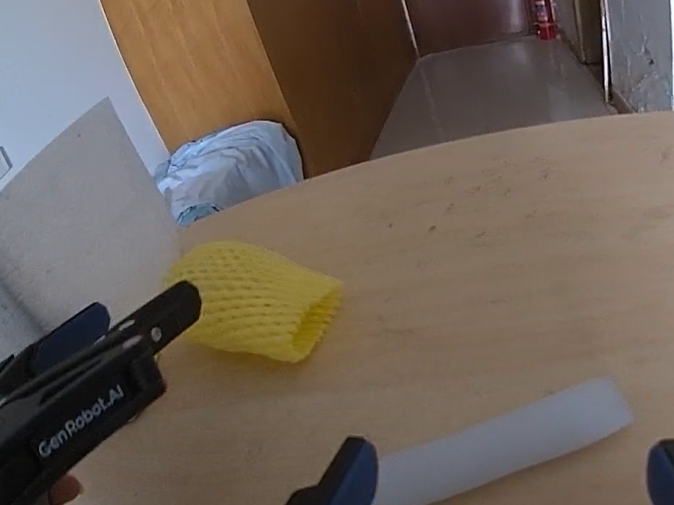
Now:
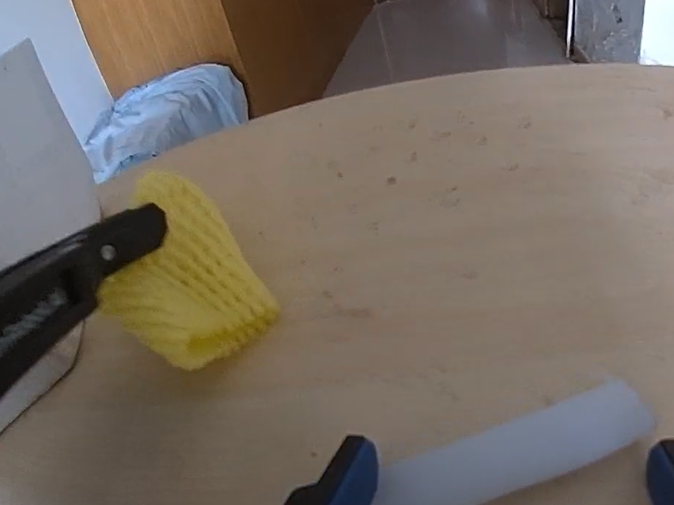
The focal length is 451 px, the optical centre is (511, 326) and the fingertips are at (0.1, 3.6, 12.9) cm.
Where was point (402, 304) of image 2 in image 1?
[440, 325]
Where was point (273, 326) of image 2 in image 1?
[337, 343]
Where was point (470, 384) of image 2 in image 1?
[490, 383]
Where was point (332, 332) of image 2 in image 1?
[383, 347]
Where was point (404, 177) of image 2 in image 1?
[443, 225]
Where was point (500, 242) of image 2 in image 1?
[520, 275]
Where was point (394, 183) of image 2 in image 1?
[435, 231]
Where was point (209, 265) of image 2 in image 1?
[271, 305]
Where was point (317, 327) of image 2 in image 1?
[372, 343]
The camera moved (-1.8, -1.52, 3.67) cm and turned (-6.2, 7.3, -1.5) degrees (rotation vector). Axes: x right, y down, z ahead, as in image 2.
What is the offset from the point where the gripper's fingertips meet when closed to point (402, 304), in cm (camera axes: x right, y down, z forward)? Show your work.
In image 1: (440, 325)
Lens distortion: small
Without the rotation = (440, 325) rotated by (6.2, -7.3, 1.5) degrees = (380, 272)
Disparity in y = 272 - 304 = -32 px
Pixels from centre = 272 - 326 = -54 px
Depth = (focal length * move down - pixels from centre * move ahead) / disparity = (451 * (-1.52) - (-54) * 3.67) / (-32) = (-685.52 - (-198.18)) / (-32) = -487.34 / (-32) = 15.2 cm
Right of the camera = (x - centre x) * depth / focal length = (402 - 511) * 15.2 / 451 = -3.7 cm
Down from the camera = (y - centre y) * depth / focal length = (304 - 326) * 15.2 / 451 = -0.7 cm
From the fingertips = (right, down, depth) - fingertips = (-3.7, -0.7, 15.2) - (0.1, 3.6, 12.9) = (-3.8, -4.3, 2.3) cm
Between the fingers? no
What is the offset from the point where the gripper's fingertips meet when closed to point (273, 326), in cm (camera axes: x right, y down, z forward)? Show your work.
In image 1: (337, 343)
Lens distortion: large, but it has little effect on this depth
Without the rotation = (337, 343) rotated by (6.2, -7.3, 1.5) degrees = (267, 288)
Disparity in y = 288 - 326 = -38 px
Pixels from centre = 288 - 326 = -38 px
Depth = (focal length * move down - pixels from centre * move ahead) / disparity = (451 * (-1.52) - (-38) * 3.67) / (-38) = (-685.52 - (-139.46)) / (-38) = -546.06 / (-38) = 14.4 cm
Right of the camera ~ -8.4 cm
Down from the camera ~ 0.0 cm
From the fingertips = (right, down, depth) - fingertips = (-8.4, 0.0, 14.4) - (0.1, 3.6, 12.9) = (-8.5, -3.6, 1.5) cm
Between the fingers? no
